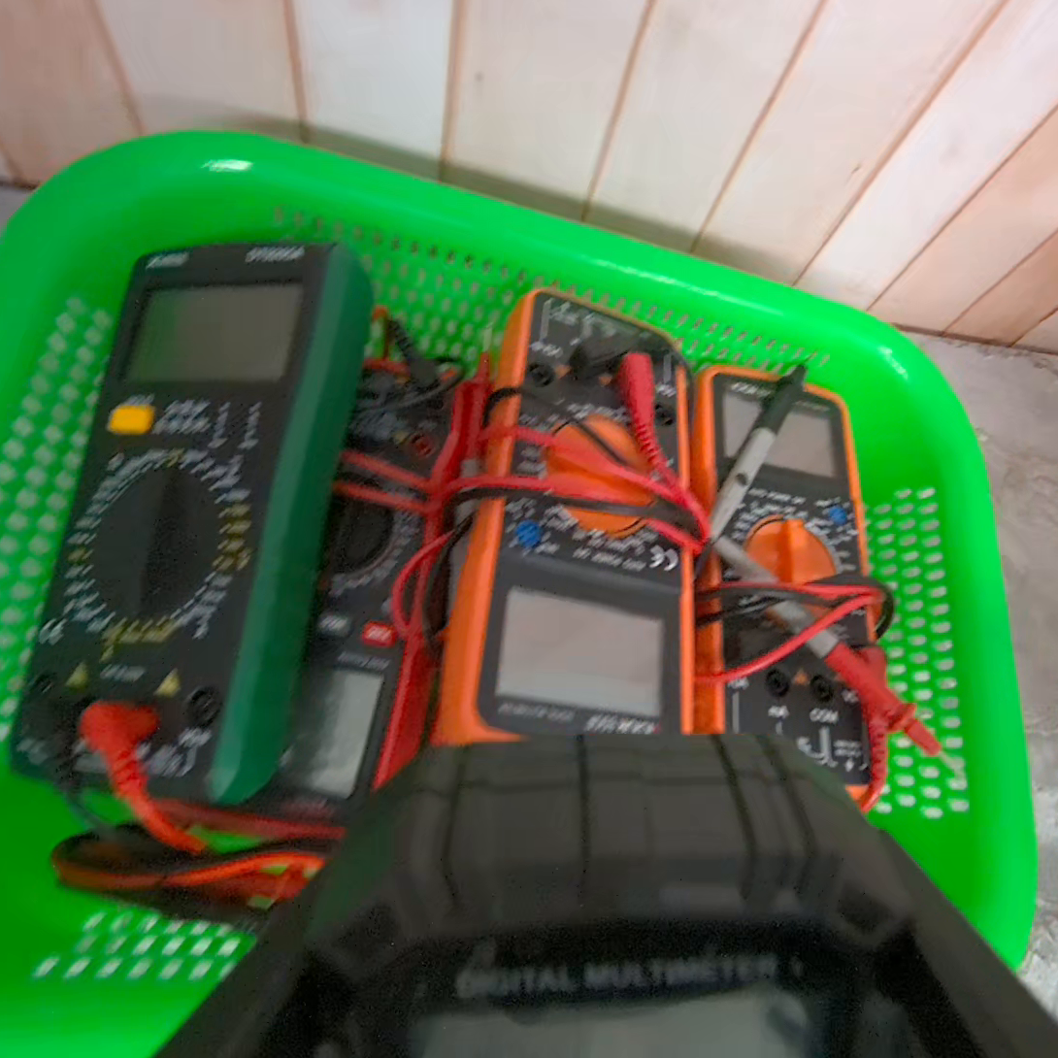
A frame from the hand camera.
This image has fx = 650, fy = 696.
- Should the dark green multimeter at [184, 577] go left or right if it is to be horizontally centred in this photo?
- Right
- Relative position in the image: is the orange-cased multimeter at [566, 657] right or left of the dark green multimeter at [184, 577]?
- Right
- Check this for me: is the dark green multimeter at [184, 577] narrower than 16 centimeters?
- Yes
